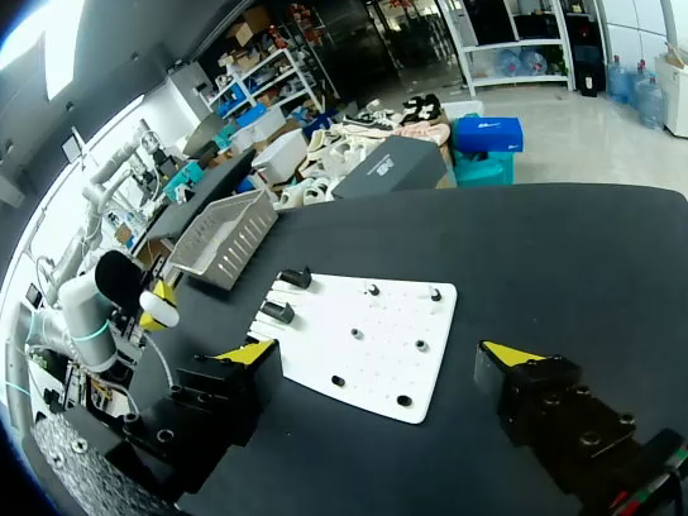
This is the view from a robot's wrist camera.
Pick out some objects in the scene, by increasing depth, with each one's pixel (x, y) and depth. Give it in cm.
- white perforated board: [378, 347], 28.1 cm
- black plastic peg: [285, 314], 33.5 cm
- black plastic peg: [302, 280], 37.1 cm
- gray plastic basket: [218, 244], 67.9 cm
- dark gray box: [399, 163], 78.8 cm
- teal plastic bin: [497, 168], 109.4 cm
- white plastic bin: [454, 110], 145.7 cm
- white plastic bin: [280, 159], 167.4 cm
- white plastic bin: [273, 119], 242.3 cm

